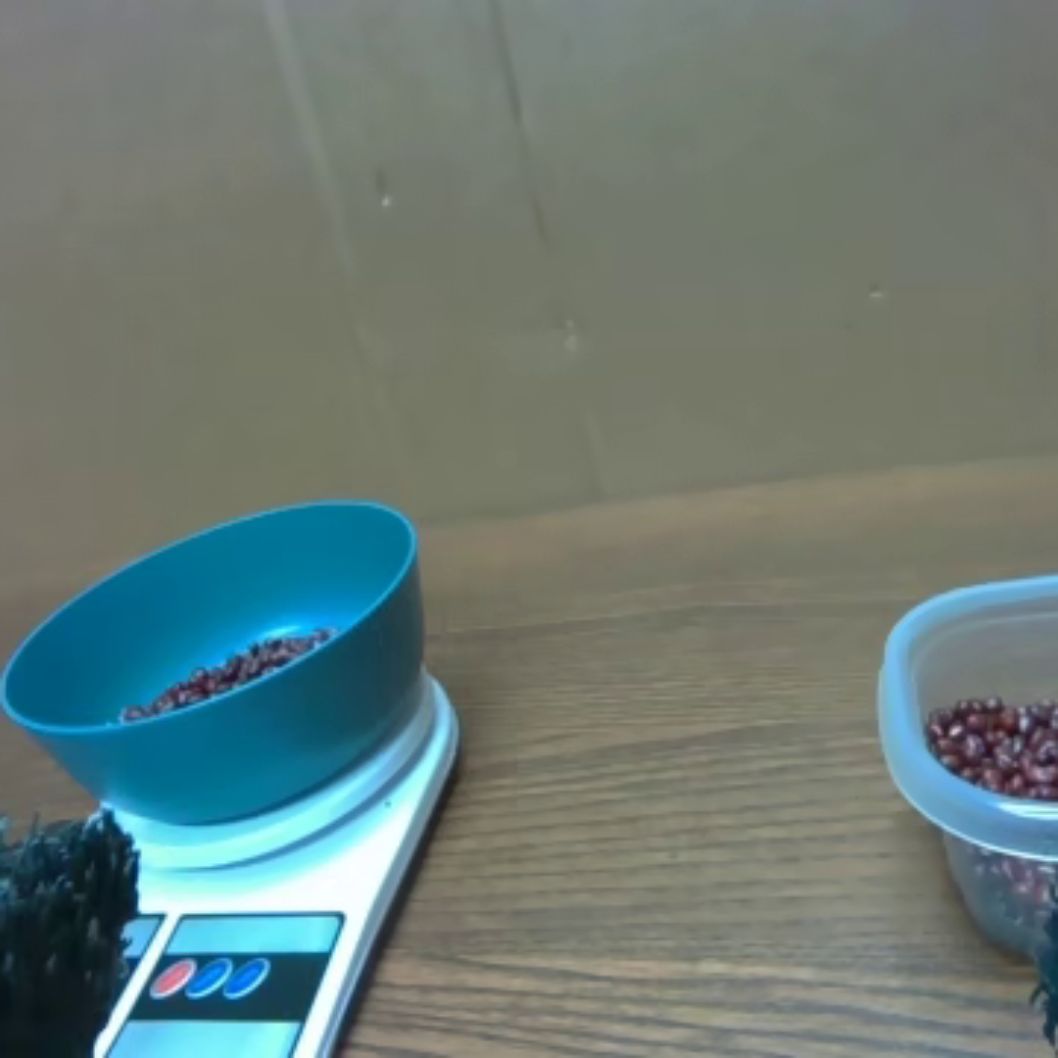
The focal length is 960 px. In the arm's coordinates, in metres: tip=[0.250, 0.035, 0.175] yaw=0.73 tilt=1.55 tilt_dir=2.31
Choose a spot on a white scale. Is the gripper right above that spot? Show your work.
White scale: pixel (274, 886)
Going straight down, the gripper lands: below the image
Error right in the image ≈ -0.157 m
Error up in the image ≈ 0.182 m
Image right, in the arm's axes = (cos(yaw), sin(yaw)) = (cos(0.73), sin(0.73)) = (0.745, 0.667)
Image up, in the arm's axes = (-sin(yaw), cos(yaw)) = (-0.667, 0.745)
Move = error right × image right + error up × image up = -0.157 × (0.745, 0.667) + 0.182 × (-0.667, 0.745) = (-0.238, 0.031) m
Goal = tip + move = (0.250, 0.035) + (-0.238, 0.031) = (0.012, 0.066) m
Distance to move = √((-0.238)² + 0.031²) = 0.240 m
Lined up (within 0.02 m)? 0.240 ≥ 0.02, so no
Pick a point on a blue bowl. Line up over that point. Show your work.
Blue bowl: pixel (301, 568)
Going straight down, the gripper lands: below the image
Error right in the image ≈ -0.175 m
Error up in the image ≈ 0.334 m
Image right, in the arm's axes = (cos(yaw), sin(yaw)) = (cos(0.73), sin(0.73)) = (0.745, 0.667)
Image up, in the arm's axes = (-sin(yaw), cos(yaw)) = (-0.667, 0.745)
Move = error right × image right + error up × image up = -0.175 × (0.745, 0.667) + 0.334 × (-0.667, 0.745) = (-0.353, 0.132) m
Goal = tip + move = (0.250, 0.035) + (-0.353, 0.132) = (-0.103, 0.167) m
Distance to move = √((-0.353)² + 0.132²) = 0.377 m
Lined up before moving (within 0.02 m)? 0.377 ≥ 0.02, so no
